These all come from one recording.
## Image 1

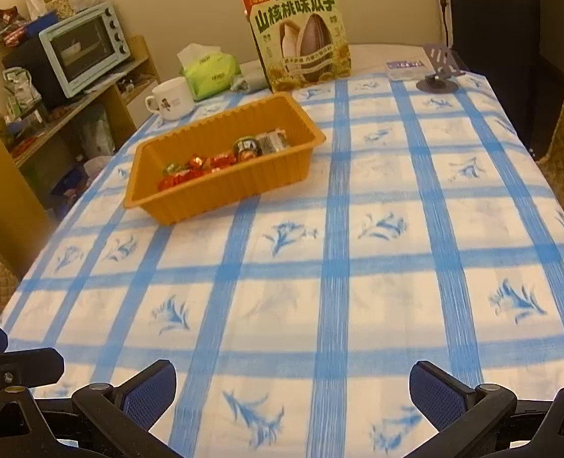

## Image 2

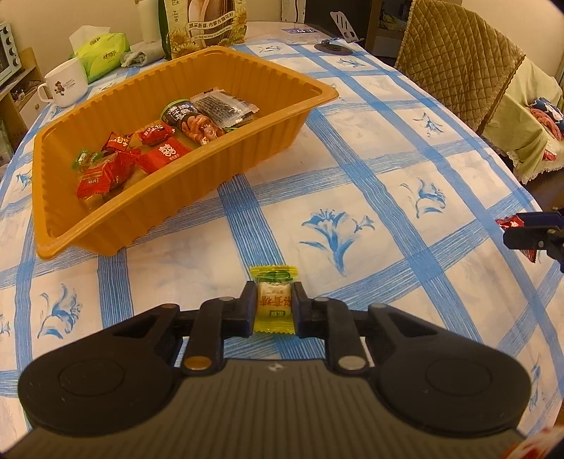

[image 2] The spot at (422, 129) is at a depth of 30.7 centimetres.
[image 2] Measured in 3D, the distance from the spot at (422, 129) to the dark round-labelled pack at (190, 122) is 29.9 centimetres.
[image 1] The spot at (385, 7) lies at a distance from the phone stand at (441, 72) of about 80.3 centimetres.
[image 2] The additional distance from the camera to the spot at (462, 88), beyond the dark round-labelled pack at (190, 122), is 33.9 centimetres.
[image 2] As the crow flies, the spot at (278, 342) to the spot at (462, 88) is 88.5 centimetres.
